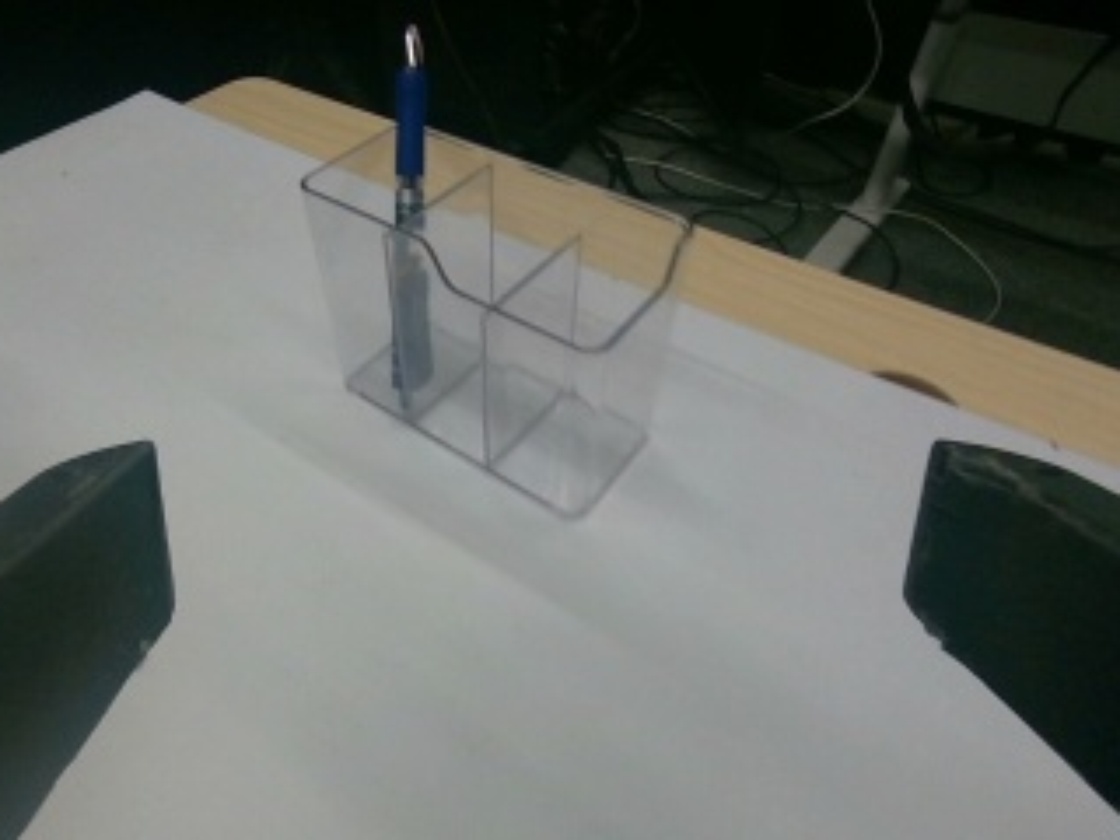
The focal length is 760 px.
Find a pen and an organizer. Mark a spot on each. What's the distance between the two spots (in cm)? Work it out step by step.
Pen: pixel (411, 85), depth ≈ 28.0 cm
Organizer: pixel (498, 386), depth ≈ 26.6 cm
Gap in the image plane ≈ 11.7 cm
Depth gap = 28.0 - 26.6 = 1.4 cm
Straight-line distance = sqrt(gap in the image plane^2 + depth gap^2) = sqrt(11.7^2 + 1.4^2) = 11.8 cm
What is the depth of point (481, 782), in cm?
22.5
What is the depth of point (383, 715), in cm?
24.0
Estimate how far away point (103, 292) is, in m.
0.40
